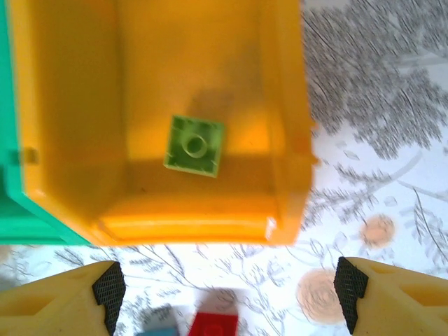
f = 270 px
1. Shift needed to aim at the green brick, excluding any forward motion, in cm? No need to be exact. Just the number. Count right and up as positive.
[-2, 1]
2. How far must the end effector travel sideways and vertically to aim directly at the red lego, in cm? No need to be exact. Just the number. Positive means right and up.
[-1, -10]
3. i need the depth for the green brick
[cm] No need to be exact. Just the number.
16
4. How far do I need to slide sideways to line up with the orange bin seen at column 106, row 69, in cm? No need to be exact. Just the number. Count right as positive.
-7
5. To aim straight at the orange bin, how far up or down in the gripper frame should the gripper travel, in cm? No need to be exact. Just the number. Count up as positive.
6
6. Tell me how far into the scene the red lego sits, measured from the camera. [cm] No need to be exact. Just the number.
18
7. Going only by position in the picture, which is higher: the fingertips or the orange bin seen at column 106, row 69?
the orange bin seen at column 106, row 69
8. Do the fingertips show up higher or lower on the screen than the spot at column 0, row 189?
lower
